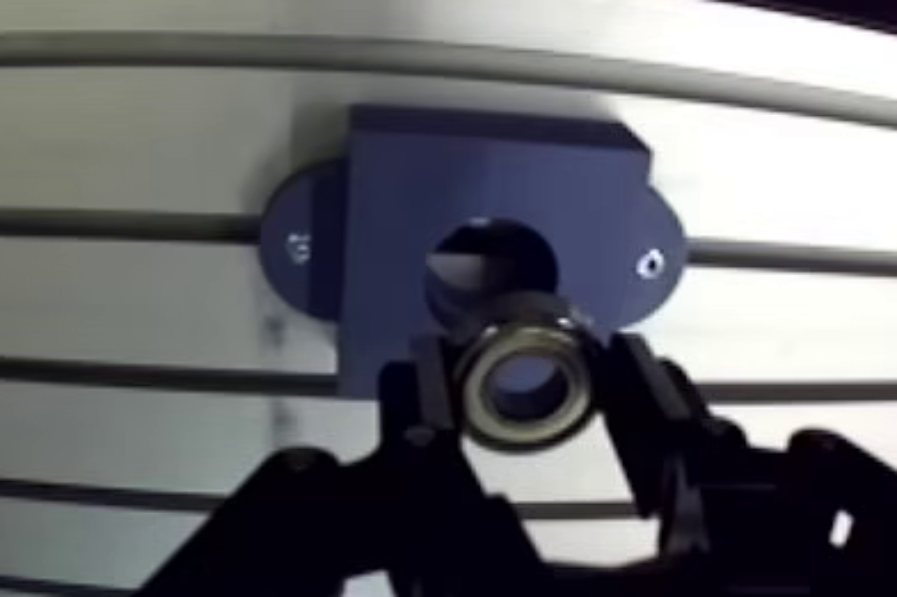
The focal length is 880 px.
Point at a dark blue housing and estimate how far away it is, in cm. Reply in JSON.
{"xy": [394, 211], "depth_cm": 21.2}
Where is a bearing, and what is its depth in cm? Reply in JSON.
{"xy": [525, 380], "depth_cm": 18.2}
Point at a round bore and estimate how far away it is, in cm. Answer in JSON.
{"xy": [493, 261], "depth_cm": 23.8}
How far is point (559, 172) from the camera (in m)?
0.21
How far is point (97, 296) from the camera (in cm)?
24.8
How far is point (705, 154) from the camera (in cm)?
23.5
